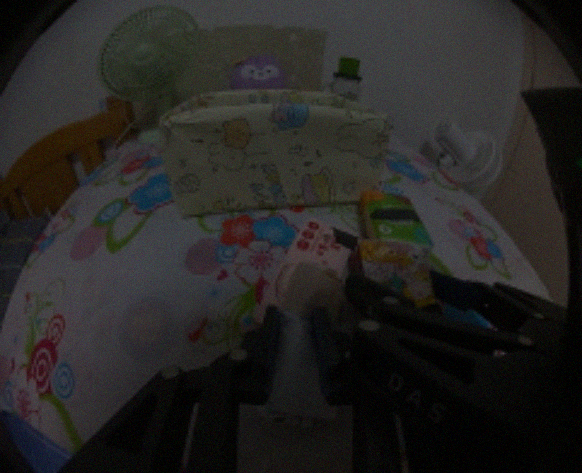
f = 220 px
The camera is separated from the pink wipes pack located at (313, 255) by 151 mm.
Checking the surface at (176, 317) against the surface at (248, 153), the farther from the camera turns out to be the surface at (248, 153).
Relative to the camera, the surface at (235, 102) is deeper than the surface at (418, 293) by 114 mm.
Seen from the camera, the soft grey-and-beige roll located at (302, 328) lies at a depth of 108 mm.
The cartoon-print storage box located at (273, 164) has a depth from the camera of 170 mm.
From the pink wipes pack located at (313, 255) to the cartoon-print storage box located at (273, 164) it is 81 mm.
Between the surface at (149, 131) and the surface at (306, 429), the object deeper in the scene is the surface at (149, 131).
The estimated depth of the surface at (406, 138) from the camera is 688 mm.
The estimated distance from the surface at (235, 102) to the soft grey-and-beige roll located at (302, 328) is 280 mm.
